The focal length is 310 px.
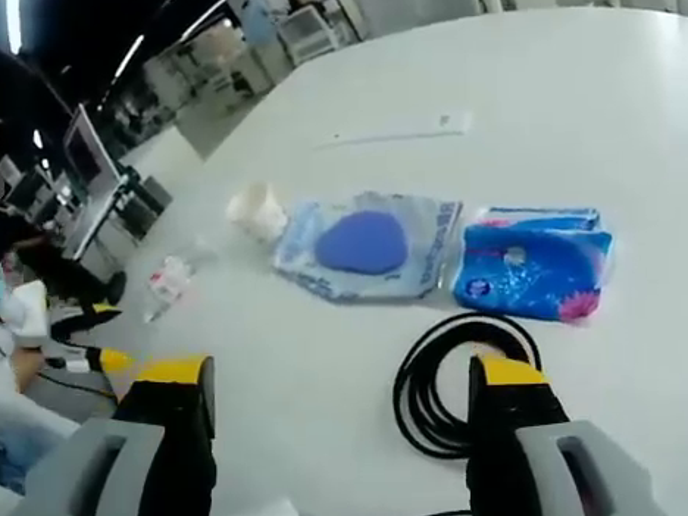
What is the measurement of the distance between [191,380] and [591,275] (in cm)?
26.5

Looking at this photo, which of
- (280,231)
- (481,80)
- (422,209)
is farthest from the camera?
(481,80)

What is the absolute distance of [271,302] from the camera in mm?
361

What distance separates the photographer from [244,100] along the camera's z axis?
4.247m

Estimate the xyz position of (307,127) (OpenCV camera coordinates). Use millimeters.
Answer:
(-76, -275, 612)

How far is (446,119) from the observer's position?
1.344ft

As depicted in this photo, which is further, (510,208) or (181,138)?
(181,138)

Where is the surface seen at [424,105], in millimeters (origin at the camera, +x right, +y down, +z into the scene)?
(136, -251, 460)

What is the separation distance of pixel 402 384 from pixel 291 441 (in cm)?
11.5

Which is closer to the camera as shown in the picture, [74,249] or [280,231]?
[280,231]

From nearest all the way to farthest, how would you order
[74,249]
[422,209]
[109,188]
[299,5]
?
[422,209] < [74,249] < [109,188] < [299,5]

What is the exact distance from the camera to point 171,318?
44.0 cm

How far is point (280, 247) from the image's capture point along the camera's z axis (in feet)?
1.224

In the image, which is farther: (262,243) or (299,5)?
(299,5)

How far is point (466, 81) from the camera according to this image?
447 mm

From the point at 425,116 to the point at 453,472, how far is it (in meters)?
0.461

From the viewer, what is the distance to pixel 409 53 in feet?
2.069

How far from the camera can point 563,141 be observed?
28.3 cm

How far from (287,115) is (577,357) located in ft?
2.529

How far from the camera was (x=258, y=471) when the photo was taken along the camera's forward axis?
0.236m

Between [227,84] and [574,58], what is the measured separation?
5.157 meters

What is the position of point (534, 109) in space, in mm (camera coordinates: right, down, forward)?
(267, -196, 334)

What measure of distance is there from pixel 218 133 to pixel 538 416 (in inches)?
180.11
